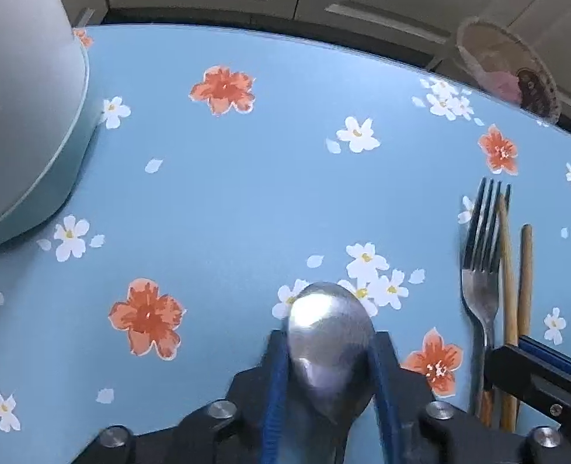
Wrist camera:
Depth estimate for pixel (508, 362), please. Report lengths in millimetres. Just the number. -> 120
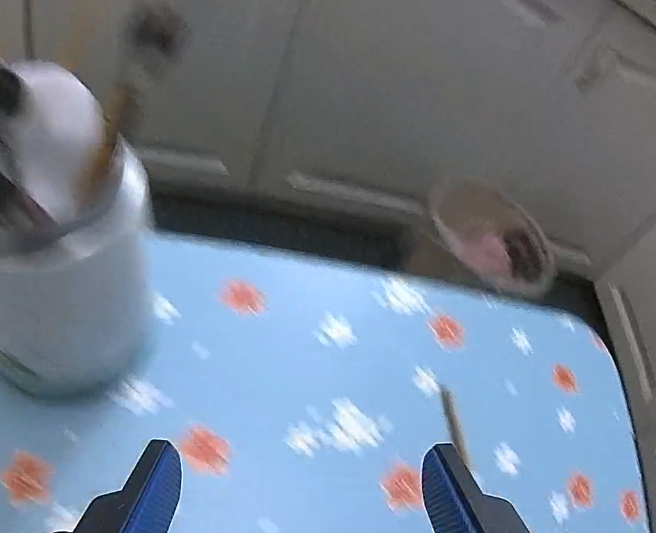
Depth estimate for pixel (568, 409), please. Report lengths in millimetres. Just the number. -> 339
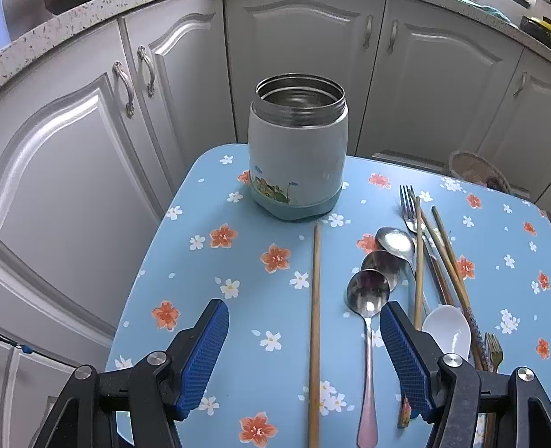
Depth estimate for pixel (194, 159), please. Report lengths in millimetres. Just the number. -> 726
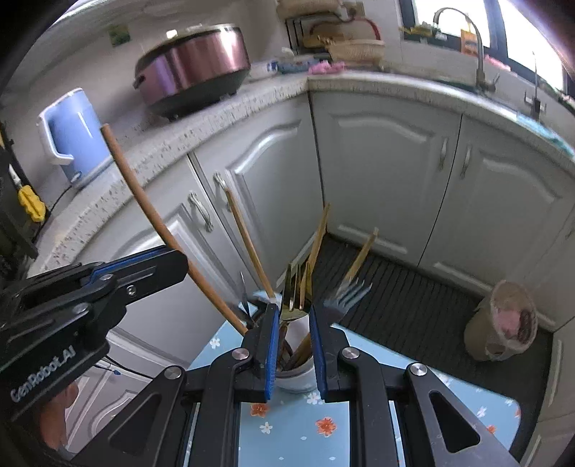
Depth estimate for pixel (256, 246), please. Report lengths in millimetres. Just the number. -> 658
